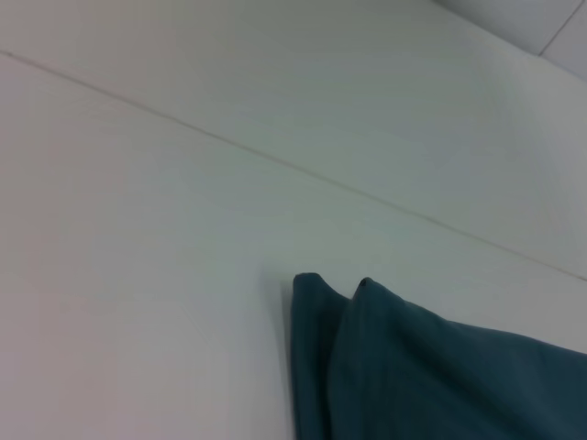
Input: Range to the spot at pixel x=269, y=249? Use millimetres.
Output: ~296 mm.
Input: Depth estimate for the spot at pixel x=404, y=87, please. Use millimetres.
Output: ~567 mm.
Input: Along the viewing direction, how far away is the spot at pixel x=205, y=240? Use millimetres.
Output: ~279 mm.
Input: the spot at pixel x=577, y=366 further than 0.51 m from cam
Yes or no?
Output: No.
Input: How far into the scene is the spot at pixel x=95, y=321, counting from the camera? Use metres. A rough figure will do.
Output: ~0.22 m.
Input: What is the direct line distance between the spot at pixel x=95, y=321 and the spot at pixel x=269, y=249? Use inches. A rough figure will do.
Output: ~4 in.
